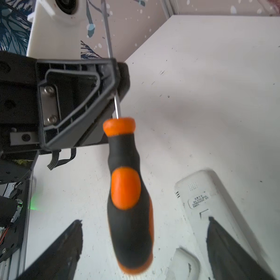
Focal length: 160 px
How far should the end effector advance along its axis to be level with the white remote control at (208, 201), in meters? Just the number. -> 0.080
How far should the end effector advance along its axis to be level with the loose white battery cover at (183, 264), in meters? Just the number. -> 0.038
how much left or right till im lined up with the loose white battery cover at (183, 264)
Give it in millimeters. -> right 46
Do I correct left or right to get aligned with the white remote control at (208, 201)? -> right
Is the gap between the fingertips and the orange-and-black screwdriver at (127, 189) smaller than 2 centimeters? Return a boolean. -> False
